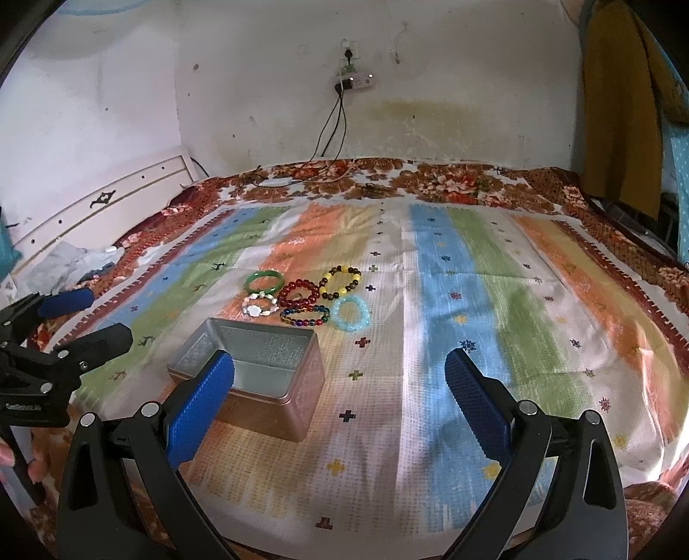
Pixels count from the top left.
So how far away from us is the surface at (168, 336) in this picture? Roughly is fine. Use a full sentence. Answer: In camera coordinates, the surface at (168, 336) has a depth of 34 centimeters.
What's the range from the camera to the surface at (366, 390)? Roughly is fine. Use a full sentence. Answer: The camera's distance to the surface at (366, 390) comes out to 26 centimeters.
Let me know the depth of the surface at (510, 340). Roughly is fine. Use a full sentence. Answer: The surface at (510, 340) lies at roughly 30 centimeters from the camera.
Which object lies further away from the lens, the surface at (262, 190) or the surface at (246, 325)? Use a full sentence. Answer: Depth comparison of the surface at (262, 190) and the surface at (246, 325): the farther is the surface at (262, 190).
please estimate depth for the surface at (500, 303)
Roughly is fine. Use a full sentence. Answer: The surface at (500, 303) appears at a camera distance of 37 centimeters.
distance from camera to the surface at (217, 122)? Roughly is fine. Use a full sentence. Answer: Measured from the camera, the surface at (217, 122) is 107 centimeters away.
